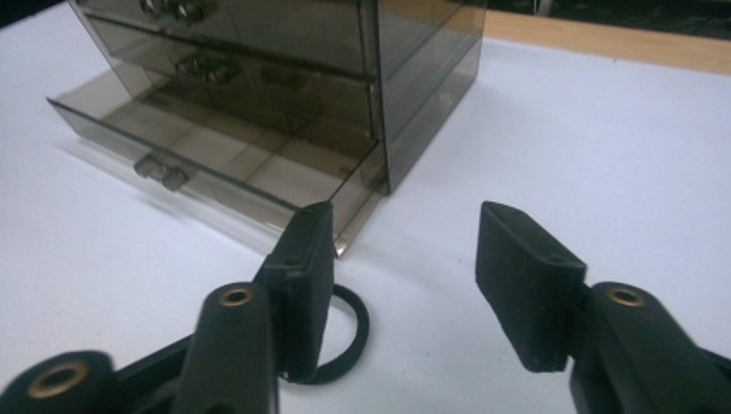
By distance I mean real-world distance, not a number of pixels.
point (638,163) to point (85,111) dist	352 mm
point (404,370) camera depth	144 mm
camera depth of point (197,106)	277 mm
